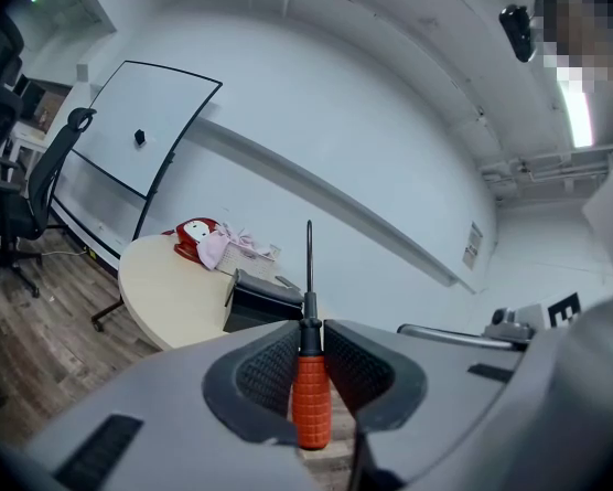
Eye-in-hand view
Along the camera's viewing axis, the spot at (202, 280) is 505 mm out.
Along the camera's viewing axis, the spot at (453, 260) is 1471 mm out.
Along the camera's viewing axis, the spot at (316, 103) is 999 mm out.
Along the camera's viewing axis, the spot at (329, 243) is 1252 mm out.
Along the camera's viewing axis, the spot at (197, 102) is 709 mm out.
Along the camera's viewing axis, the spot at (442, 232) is 1382 mm out.
